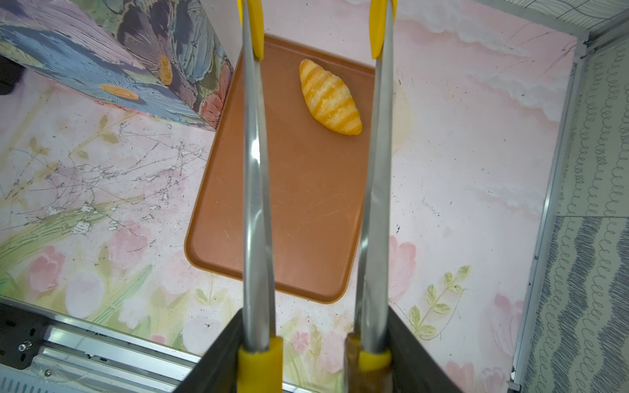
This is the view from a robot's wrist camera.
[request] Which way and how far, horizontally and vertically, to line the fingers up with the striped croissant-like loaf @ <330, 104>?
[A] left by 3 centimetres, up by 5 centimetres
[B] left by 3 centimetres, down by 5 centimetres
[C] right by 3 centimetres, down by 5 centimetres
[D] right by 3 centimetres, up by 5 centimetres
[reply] [D]
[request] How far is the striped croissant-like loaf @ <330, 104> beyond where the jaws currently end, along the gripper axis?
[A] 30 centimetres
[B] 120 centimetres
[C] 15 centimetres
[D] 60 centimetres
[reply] [A]
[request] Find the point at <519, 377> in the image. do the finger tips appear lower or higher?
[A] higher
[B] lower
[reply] [A]
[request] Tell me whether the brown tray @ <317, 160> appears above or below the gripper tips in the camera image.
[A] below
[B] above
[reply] [B]
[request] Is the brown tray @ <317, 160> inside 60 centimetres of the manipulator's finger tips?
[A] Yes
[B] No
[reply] [A]
